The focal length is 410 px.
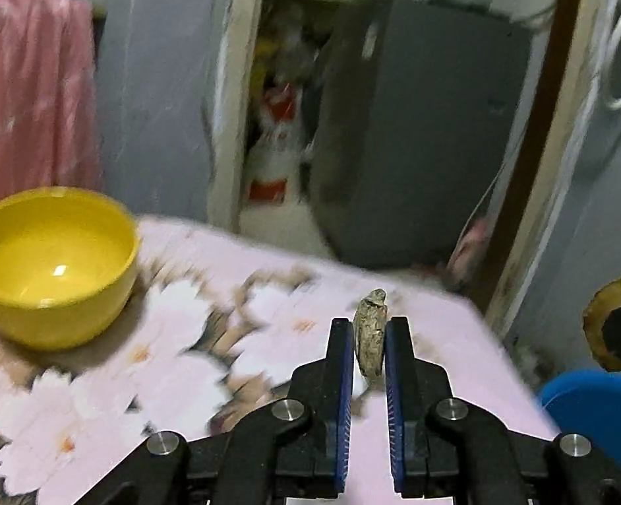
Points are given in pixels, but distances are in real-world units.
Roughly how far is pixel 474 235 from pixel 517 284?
0.302 m

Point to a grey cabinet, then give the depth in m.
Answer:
(414, 125), 1.041 m

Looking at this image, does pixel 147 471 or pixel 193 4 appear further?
pixel 193 4

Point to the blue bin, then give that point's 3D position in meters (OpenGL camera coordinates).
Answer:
[618,436], at (0.387, -0.251, -0.373)

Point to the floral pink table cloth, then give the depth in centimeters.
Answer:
(97, 409), 21.3 centimeters

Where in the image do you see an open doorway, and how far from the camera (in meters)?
(394, 46), 0.914 meters

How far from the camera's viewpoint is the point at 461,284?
3.945ft

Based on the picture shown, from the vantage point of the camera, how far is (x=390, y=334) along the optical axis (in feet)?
0.369

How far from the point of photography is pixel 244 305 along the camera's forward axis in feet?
0.966

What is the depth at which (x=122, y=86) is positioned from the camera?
560 millimetres

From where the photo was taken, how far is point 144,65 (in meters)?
0.551

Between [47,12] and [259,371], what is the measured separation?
0.408m

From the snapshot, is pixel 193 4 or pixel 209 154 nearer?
pixel 193 4

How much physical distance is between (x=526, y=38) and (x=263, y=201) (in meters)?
1.137

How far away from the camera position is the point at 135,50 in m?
0.535

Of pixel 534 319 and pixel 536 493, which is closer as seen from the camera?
pixel 536 493

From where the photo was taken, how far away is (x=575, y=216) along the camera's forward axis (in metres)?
0.819

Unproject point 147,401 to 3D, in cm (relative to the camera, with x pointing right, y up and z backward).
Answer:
(-10.5, -9.4, -23.0)

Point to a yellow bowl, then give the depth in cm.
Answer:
(51, 264), 28.4 cm

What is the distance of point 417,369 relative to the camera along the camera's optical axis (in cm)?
9.7

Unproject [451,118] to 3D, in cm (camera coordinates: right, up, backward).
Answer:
(39.3, 37.7, -104.9)

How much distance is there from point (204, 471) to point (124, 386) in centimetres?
19.1
